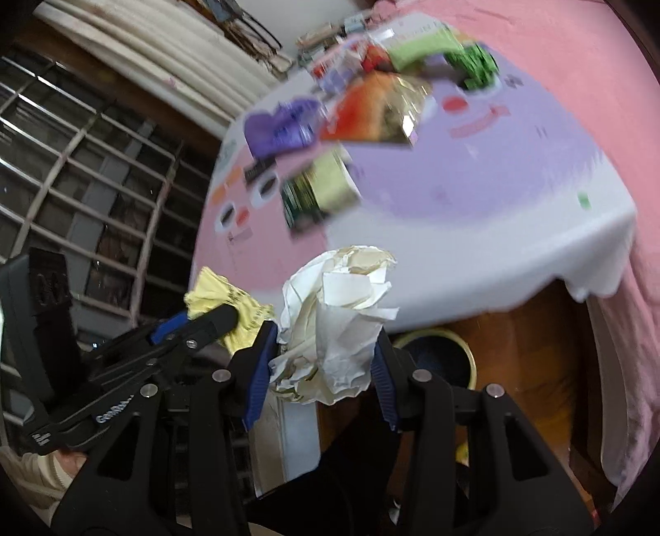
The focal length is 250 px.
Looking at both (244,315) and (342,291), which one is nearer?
(342,291)

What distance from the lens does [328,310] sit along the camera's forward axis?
10.1 cm

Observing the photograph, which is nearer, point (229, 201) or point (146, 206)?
point (229, 201)

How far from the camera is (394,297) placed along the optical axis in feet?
0.68

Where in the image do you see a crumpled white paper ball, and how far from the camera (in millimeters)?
(334,325), 102 millimeters

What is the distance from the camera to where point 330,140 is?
340 mm

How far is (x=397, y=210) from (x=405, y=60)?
23.7 centimetres

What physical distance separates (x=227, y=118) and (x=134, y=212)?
0.48 meters

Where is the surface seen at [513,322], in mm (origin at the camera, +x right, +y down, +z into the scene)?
(594, 194, 620)

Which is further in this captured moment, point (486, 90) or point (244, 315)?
point (486, 90)

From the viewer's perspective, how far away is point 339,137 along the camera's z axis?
33.0cm

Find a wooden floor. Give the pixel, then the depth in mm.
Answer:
[515, 351], 584 mm

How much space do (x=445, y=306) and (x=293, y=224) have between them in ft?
0.62

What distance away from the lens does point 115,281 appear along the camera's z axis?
0.57 metres

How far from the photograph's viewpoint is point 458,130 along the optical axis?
22.2 centimetres

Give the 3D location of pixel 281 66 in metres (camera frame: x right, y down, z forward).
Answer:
(-0.221, -0.984, 0.989)

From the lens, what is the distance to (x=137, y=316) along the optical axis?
58.0cm

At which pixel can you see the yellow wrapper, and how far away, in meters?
[222, 300], 0.173 meters

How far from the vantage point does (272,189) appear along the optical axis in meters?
0.37

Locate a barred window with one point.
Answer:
(83, 164)

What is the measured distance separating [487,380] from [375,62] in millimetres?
858
